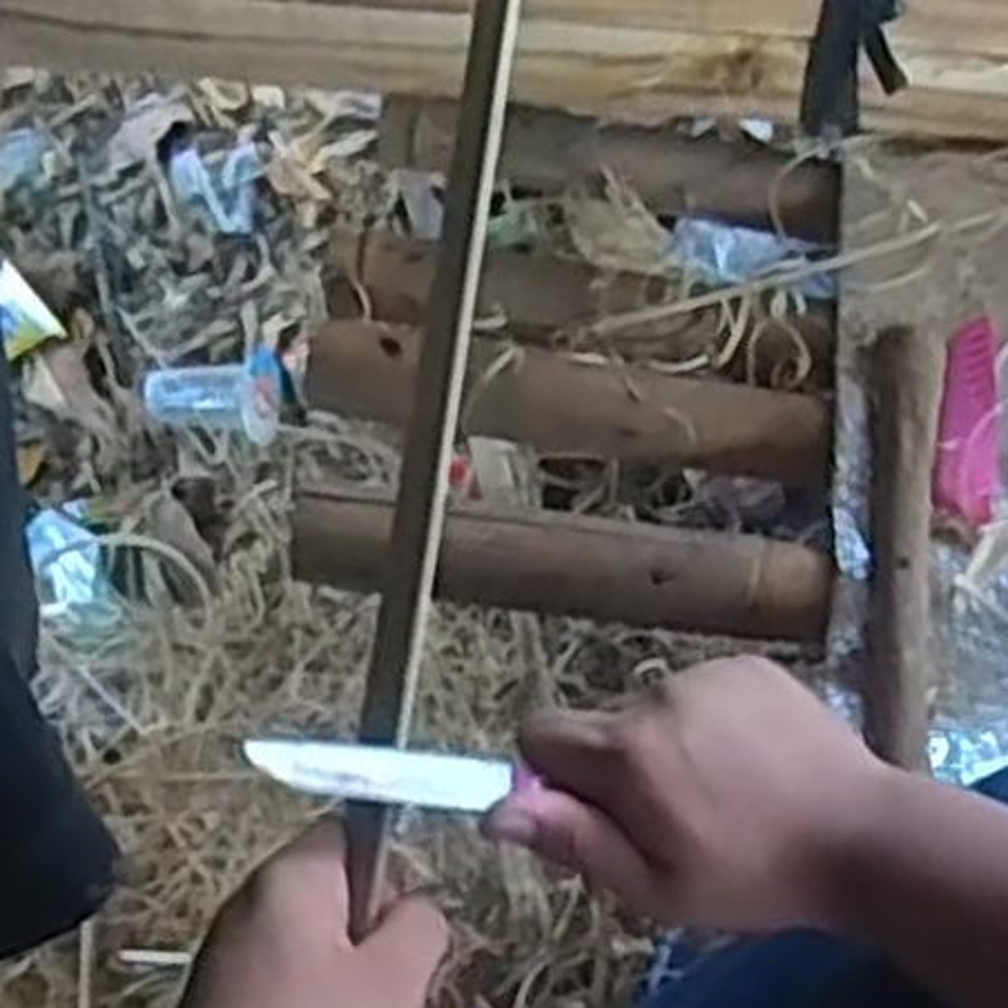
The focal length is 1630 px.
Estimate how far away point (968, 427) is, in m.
0.708
